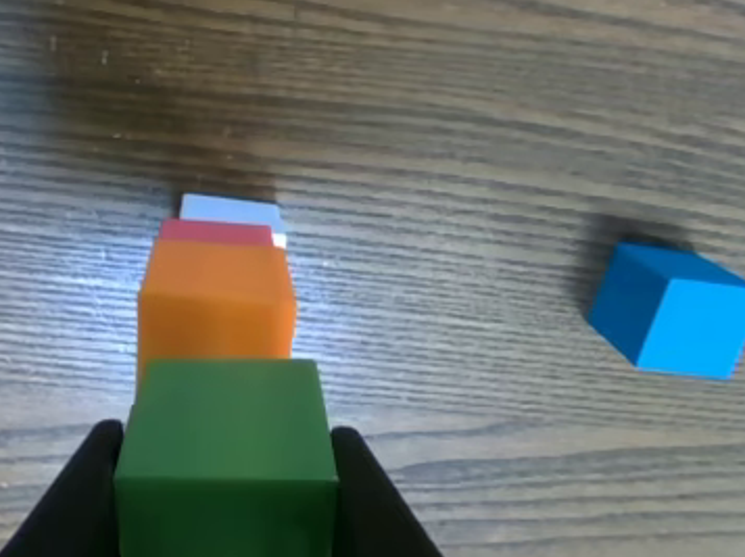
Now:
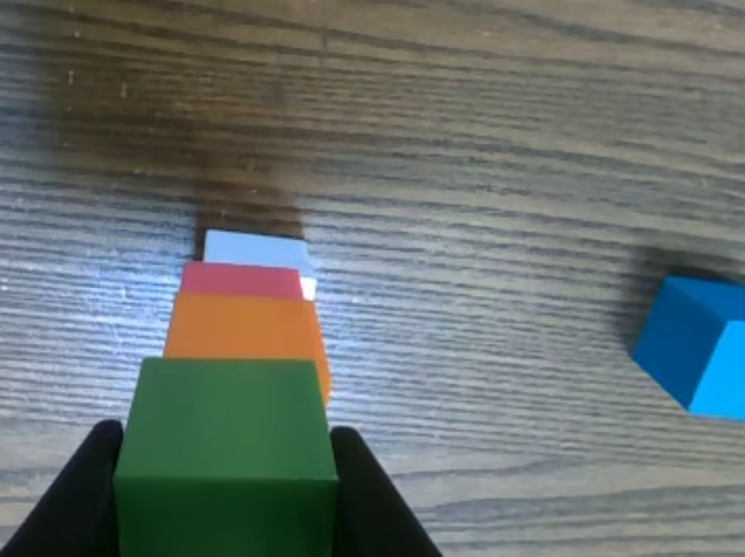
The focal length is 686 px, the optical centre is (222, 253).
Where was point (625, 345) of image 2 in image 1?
[580, 309]
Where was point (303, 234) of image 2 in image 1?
[276, 199]
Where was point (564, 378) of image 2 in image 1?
[524, 341]
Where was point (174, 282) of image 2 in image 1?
[151, 245]
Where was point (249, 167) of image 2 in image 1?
[225, 134]
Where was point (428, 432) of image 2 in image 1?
[396, 394]
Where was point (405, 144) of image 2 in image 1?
[372, 113]
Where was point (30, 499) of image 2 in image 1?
[7, 462]
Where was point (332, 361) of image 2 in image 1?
[304, 324]
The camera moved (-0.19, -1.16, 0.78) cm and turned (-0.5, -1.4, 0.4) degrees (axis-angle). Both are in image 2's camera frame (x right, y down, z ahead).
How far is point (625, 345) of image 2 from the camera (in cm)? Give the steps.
Same point in image 1: (580, 309)
Lens distortion: small
Corrected for the turn = (580, 309) rotated by (0.5, 1.4, -0.4) degrees = (602, 301)
Disparity in y = 301 - 345 = -44 px
Pixels from centre = 301 - 253 = 48 px
Depth = (focal length × move down - pixels from centre × move ahead) / disparity = (686 × (-1.16) - 48 × 0.78) / (-44) = (-795.76 - 37.44) / (-44) = -833.2 / (-44) = 18.9 cm
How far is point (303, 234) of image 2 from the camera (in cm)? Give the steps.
Same point in image 1: (276, 199)
Lens distortion: small
Corrected for the turn = (276, 199) rotated by (0.5, 1.4, -0.4) degrees = (293, 192)
Disparity in y = 192 - 234 = -42 px
Pixels from centre = 192 - 253 = -61 px
Depth = (focal length × move down - pixels from centre × move ahead) / disparity = (686 × (-1.16) - (-61) × 0.78) / (-42) = (-795.76 - (-47.58)) / (-42) = -748.18 / (-42) = 17.8 cm
